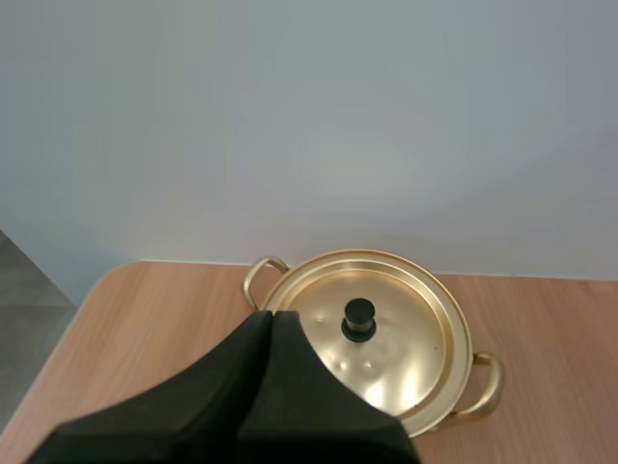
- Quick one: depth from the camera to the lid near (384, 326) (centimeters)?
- Maybe 30.3 cm.
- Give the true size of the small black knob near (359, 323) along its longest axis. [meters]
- Probably 0.034 m.
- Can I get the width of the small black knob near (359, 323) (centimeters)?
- Close to 2.2 cm.
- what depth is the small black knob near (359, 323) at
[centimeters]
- Around 28.1 cm.
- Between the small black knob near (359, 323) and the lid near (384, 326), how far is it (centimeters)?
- roughly 3.3 cm
